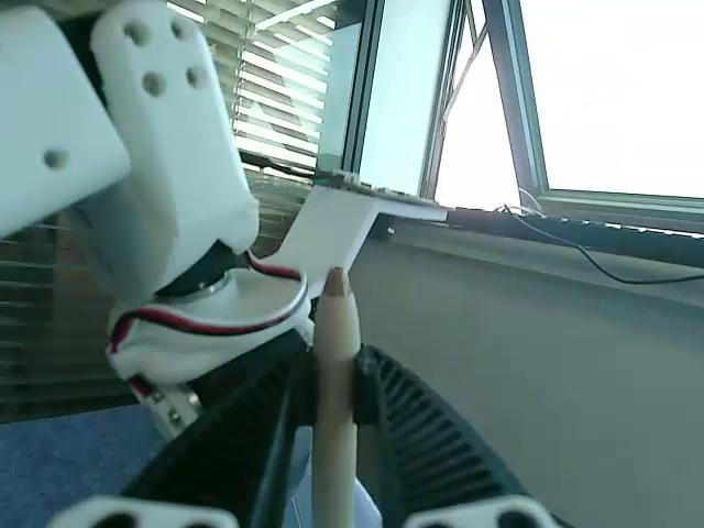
1. Looking at this photo, would you say the point at (405, 510) is nearer to the camera than the point at (303, 421)? Write 1 for yes and 0 for no.
1
2. How far away from the viewer does the pencil near (332, 418) sit?
About 12.1 cm.
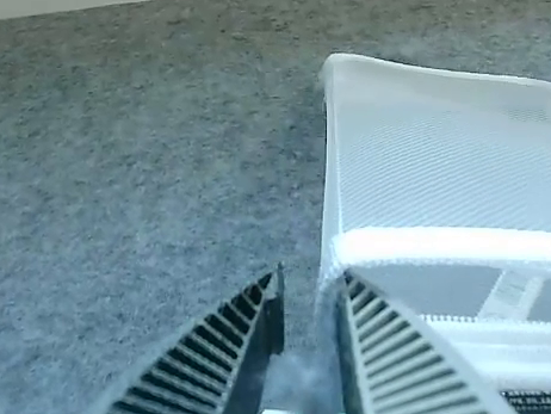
3. Looking at this photo, would you say the point at (31, 397) is nearer to the camera than the point at (33, 154)? Write 1 for yes and 0 for no.
1
4. How far away from the viewer does the point at (43, 97) sit?
About 34.4 cm.
